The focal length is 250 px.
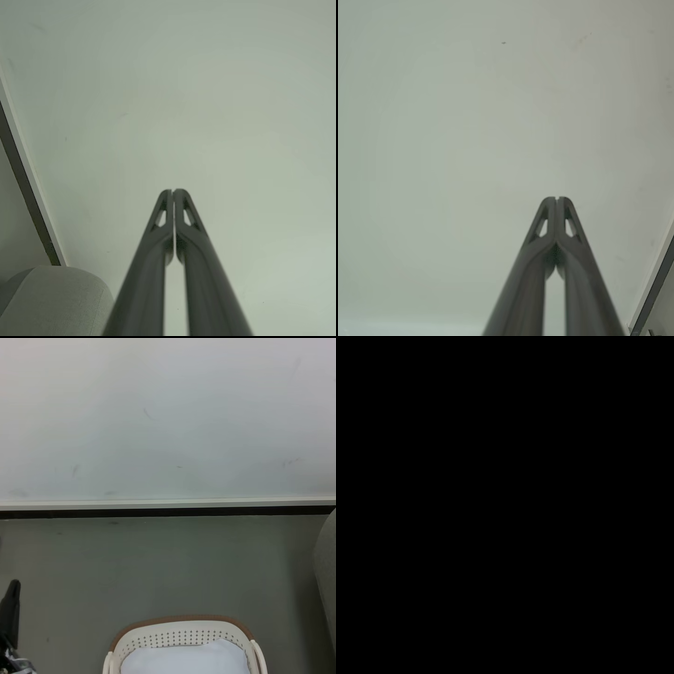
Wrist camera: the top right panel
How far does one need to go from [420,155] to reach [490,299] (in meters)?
0.597

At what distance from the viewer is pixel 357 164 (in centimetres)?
75.0

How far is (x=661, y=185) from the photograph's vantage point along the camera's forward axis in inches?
25.28

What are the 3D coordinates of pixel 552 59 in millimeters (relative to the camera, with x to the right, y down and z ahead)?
(103, -241, 559)

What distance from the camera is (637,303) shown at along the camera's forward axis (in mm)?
861

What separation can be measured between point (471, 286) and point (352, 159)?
558 millimetres

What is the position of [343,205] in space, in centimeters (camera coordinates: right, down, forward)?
(-47.0, 11.3, 81.7)

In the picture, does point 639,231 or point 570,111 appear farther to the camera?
point 639,231

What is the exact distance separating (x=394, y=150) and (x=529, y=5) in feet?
1.572

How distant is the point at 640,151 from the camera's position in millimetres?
612

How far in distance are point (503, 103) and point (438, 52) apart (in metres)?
0.168

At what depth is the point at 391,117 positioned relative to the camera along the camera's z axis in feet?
2.226

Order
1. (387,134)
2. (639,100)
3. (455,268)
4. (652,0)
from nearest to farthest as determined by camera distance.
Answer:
(652,0) → (639,100) → (387,134) → (455,268)

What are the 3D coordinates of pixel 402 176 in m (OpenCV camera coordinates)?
(-0.279, 0.027, 0.748)

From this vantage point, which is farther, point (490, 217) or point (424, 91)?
point (490, 217)

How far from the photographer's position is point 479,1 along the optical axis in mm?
539

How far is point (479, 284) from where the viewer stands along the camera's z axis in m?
0.904

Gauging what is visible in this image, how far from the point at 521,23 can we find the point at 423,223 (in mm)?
612

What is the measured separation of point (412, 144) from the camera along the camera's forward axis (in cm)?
70.1

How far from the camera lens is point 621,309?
884 mm

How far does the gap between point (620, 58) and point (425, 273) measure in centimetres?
89.9

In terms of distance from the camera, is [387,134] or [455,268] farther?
[455,268]

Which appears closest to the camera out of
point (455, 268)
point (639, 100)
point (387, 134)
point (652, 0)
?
point (652, 0)
